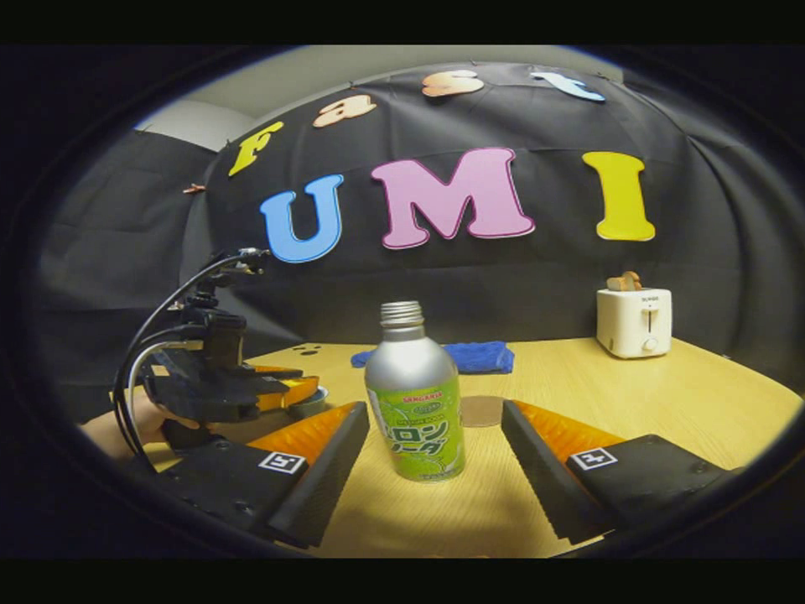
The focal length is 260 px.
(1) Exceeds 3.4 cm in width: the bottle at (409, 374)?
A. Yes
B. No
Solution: A
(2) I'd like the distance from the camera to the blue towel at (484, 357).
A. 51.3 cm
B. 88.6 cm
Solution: A
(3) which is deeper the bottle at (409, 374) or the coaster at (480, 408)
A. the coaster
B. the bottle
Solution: A
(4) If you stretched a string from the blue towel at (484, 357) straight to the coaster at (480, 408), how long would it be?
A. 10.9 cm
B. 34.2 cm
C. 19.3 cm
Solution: C
